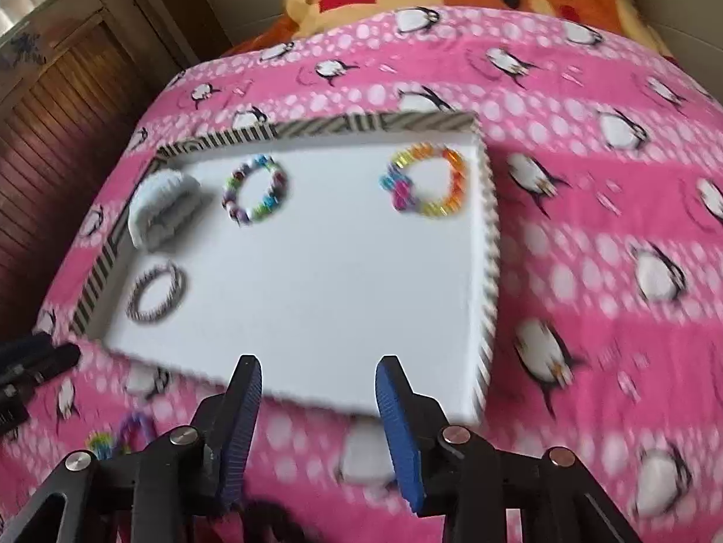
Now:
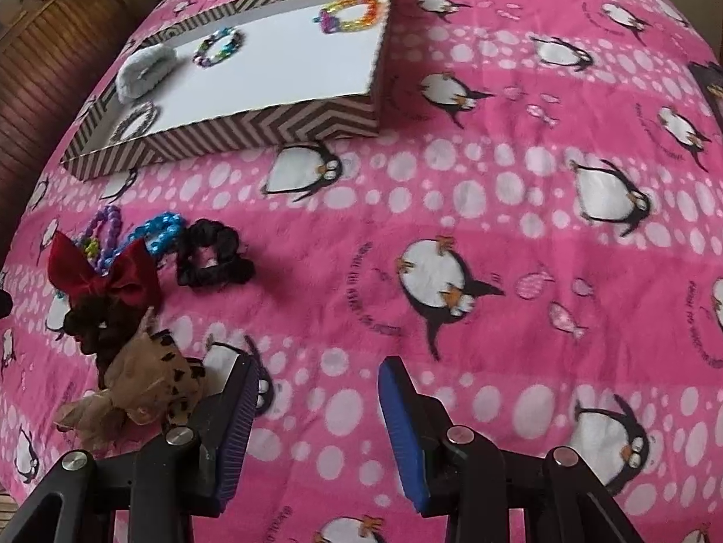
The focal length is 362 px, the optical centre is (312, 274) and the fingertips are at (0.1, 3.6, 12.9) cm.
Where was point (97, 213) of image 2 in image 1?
[126, 416]
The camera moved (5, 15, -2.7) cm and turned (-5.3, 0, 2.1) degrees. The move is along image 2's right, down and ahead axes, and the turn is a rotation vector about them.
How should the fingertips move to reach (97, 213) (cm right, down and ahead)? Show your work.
Same point in image 1: (126, 416)
Lens distortion: too large to triangulate
Estimated depth ≈ 27.7 cm
Right of the camera ≈ -19.1 cm
Down from the camera ≈ -5.4 cm
From the fingertips = (right, down, depth) - fingertips = (-19.1, -5.4, 27.7) - (0.1, 3.6, 12.9) = (-19.2, -9.0, 14.8) cm
If I closed now, would that point be between the fingertips? no
